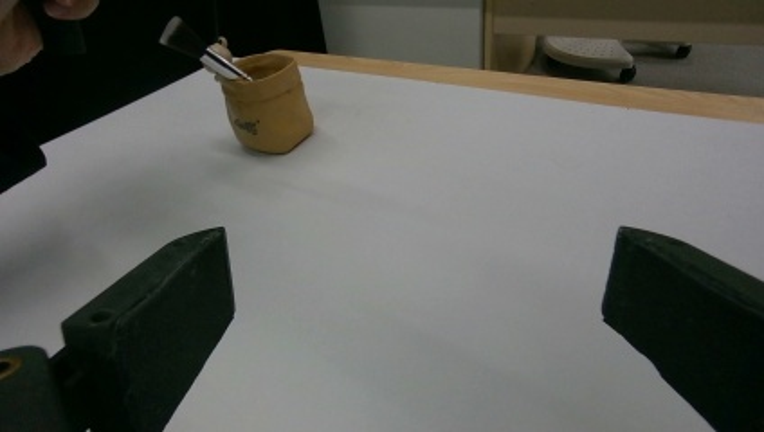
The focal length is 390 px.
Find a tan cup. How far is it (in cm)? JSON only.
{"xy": [265, 101], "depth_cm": 35.5}
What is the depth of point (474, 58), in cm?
148.5
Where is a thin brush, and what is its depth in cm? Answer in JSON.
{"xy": [179, 38], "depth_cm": 31.5}
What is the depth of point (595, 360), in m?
0.194
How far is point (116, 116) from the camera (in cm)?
54.0
